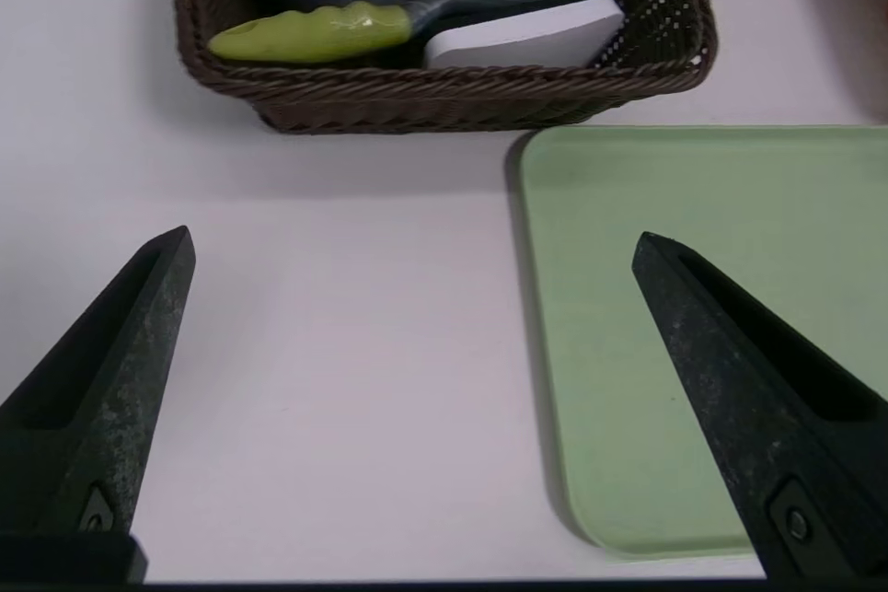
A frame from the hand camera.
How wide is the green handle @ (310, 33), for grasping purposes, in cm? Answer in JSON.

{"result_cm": 3}

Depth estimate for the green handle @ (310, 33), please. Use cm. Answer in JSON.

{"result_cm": 32}

